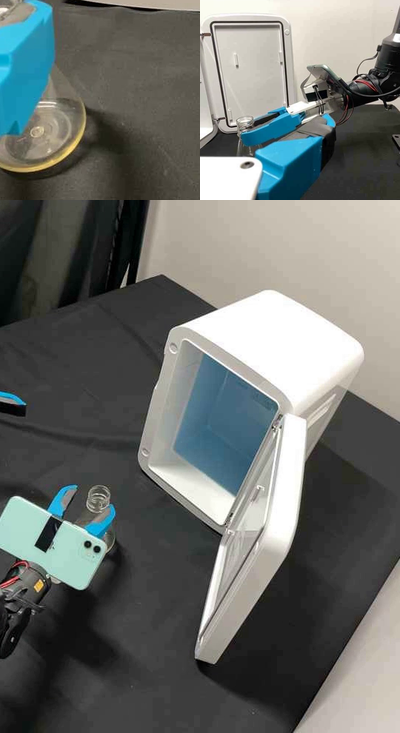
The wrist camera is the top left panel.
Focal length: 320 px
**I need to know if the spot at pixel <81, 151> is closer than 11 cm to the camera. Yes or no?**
no

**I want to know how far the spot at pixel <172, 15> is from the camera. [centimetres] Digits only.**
35.9

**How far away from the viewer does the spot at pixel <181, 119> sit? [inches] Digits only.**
10.1

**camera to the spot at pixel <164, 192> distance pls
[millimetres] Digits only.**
218

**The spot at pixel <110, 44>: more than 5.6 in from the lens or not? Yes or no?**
yes

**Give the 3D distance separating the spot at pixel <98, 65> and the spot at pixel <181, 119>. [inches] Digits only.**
3.9

